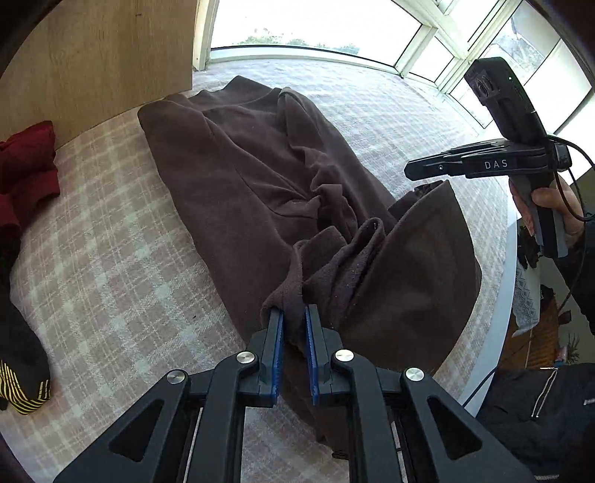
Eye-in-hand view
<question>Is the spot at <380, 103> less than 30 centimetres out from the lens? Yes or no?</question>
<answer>no</answer>
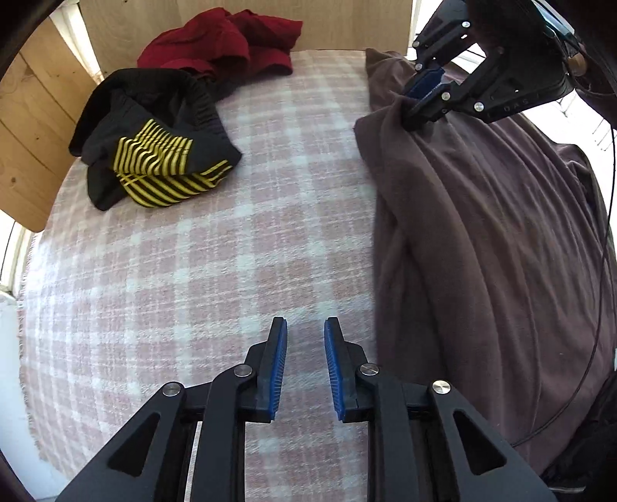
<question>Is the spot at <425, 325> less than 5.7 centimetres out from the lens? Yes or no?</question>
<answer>no</answer>
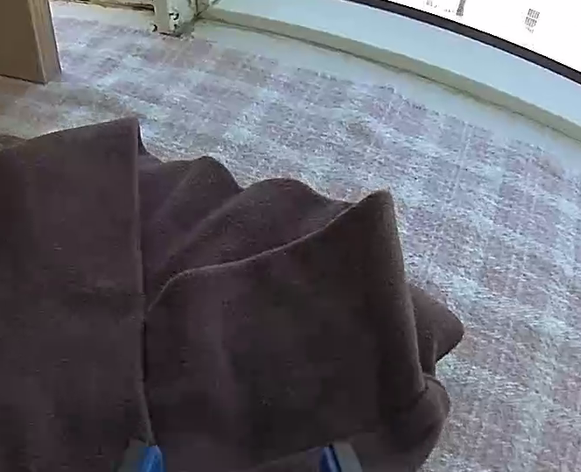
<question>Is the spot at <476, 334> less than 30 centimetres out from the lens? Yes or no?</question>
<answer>yes</answer>
